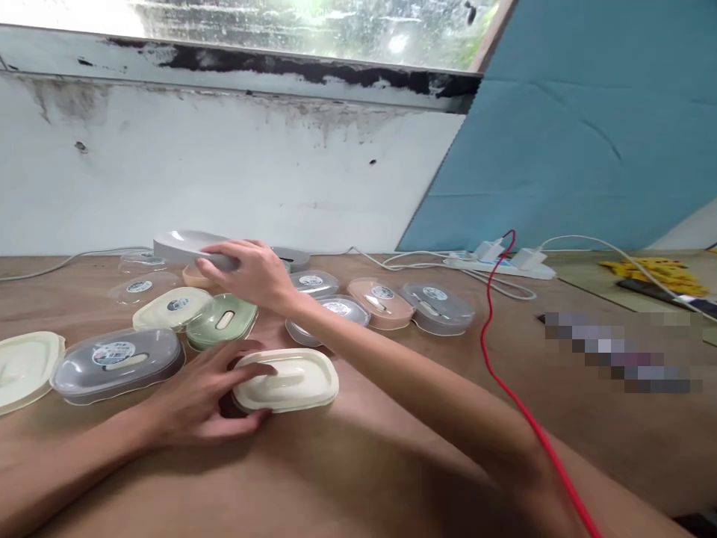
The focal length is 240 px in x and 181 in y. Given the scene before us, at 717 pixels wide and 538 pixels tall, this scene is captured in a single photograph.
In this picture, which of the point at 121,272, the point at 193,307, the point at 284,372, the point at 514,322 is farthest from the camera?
the point at 514,322

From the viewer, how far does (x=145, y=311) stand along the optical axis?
11.90 inches

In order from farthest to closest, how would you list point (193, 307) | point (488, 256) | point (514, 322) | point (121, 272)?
point (488, 256) → point (514, 322) → point (121, 272) → point (193, 307)

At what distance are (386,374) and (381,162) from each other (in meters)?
0.536

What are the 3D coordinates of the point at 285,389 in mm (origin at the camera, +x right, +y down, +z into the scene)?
(-88, 197, 280)

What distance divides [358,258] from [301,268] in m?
0.185

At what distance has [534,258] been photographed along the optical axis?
76.4cm

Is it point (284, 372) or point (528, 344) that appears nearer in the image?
point (284, 372)

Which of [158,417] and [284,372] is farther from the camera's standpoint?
[284,372]

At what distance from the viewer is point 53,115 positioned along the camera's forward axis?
25.3 centimetres

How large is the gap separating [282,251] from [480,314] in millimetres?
436

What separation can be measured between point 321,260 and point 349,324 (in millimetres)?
395

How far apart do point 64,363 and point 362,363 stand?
1.175 ft

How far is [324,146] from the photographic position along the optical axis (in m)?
0.483

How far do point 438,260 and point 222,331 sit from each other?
643 mm

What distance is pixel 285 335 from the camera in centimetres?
36.5

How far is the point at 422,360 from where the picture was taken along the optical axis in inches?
9.74

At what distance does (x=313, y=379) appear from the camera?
304mm

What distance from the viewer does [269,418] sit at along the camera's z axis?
0.242 meters

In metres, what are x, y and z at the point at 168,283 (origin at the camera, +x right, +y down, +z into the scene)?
(-0.380, 0.040, 0.392)

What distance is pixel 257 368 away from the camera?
25.2 centimetres

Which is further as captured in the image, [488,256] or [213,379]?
[488,256]

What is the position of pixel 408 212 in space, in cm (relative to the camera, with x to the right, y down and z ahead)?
(11.4, -19.0, 68.0)
